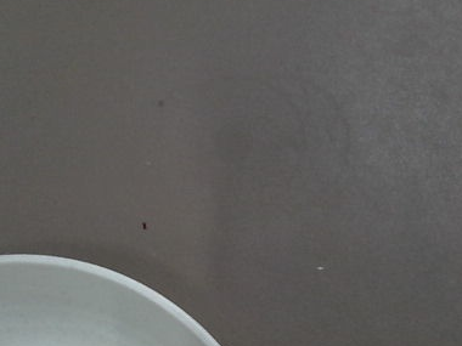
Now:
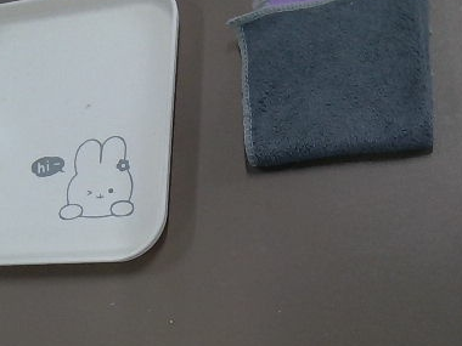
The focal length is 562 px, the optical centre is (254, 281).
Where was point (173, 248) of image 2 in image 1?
out of view
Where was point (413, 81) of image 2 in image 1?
out of view
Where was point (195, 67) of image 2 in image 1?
out of view
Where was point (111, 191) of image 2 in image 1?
out of view
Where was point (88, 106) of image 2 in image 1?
out of view
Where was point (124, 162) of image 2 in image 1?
out of view
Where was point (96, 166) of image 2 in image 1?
out of view
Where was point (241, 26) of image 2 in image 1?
out of view
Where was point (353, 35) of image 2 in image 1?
out of view
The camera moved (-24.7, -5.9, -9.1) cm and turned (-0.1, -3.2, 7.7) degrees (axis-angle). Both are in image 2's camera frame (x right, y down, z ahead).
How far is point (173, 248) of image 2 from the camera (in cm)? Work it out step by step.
Same point in image 1: out of view, so can't triangulate
Estimated depth ≈ 38.9 cm
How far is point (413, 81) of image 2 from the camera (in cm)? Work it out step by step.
Same point in image 1: out of view, so can't triangulate
Estimated depth ≈ 36.1 cm
